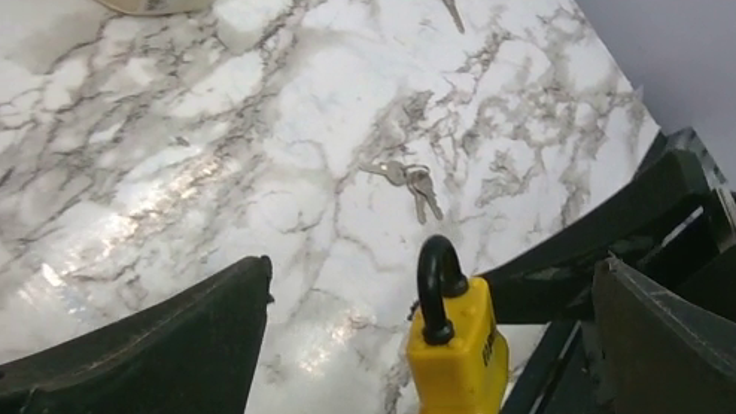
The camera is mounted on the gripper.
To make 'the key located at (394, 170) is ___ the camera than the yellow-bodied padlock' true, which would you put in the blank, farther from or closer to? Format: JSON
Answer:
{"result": "farther from"}
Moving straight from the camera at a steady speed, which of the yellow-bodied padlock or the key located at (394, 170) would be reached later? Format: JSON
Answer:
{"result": "the key"}
